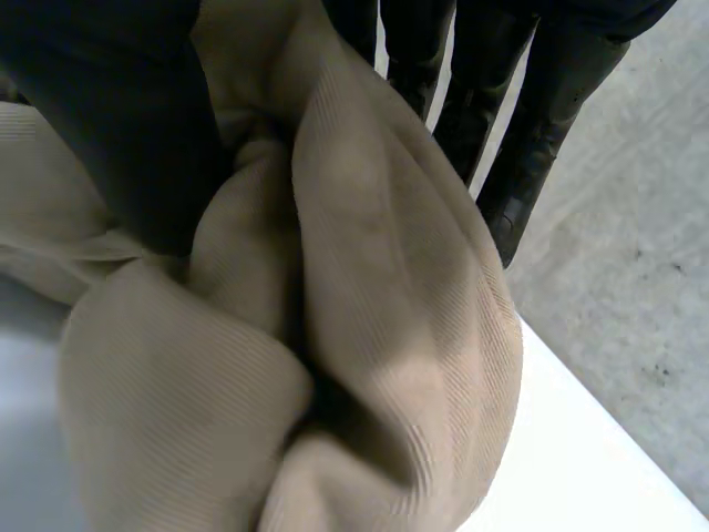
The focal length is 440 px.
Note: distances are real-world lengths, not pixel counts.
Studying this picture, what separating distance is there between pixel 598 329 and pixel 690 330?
0.291 ft

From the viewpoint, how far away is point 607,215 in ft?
1.746

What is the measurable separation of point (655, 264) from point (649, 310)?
5.4cm

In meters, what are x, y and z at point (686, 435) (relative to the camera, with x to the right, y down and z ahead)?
(0.361, 0.186, 0.465)

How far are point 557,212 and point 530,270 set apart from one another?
84 millimetres

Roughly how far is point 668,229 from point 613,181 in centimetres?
8.4

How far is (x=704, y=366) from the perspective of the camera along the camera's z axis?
46.3 cm

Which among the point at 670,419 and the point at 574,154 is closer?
the point at 670,419

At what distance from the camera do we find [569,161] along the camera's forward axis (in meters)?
0.565

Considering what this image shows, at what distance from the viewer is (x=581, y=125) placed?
562mm

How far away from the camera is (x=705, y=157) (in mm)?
483

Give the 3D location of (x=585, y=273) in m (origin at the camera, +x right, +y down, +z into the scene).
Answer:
(0.292, 0.013, 0.540)

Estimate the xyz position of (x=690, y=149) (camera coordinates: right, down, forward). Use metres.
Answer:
(0.386, -0.129, 0.491)

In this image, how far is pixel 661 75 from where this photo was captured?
516 millimetres

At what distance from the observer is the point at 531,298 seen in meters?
0.573

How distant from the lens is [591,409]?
453 mm

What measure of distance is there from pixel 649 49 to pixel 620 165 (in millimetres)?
145

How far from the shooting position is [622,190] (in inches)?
20.74

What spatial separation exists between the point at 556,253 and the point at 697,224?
14.8 cm
